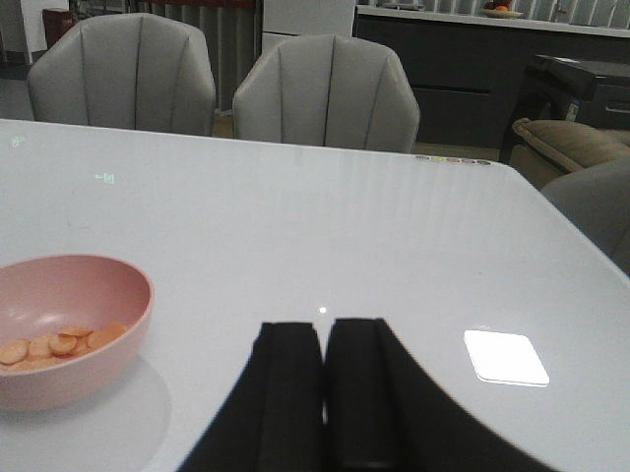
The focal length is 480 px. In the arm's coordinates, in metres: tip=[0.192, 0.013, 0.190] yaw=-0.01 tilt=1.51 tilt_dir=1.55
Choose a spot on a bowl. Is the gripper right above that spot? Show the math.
Bowl: at (53, 292)
Where the gripper would land: (324, 357)
Offset right in the picture ≈ -0.200 m
Offset up in the picture ≈ 0.229 m
Picture right, in the arm's axes = (cos(yaw), sin(yaw)) = (cos(-0.01), sin(-0.01)) = (1.000, -0.010)
Picture up, in the arm's axes = (-sin(yaw), cos(yaw)) = (0.010, 1.000)
Move = offset right × picture right + offset up × picture up = -0.200 × (1.000, -0.010) + 0.229 × (0.010, 1.000) = (-0.198, 0.231) m
New position = tip + move = (0.192, 0.013) + (-0.198, 0.231) = (-0.006, 0.244) m
Length of the move = √((-0.198)² + 0.231²) = 0.304 m
Lined up (within 0.02 m)? 0.304 ≥ 0.02, so no
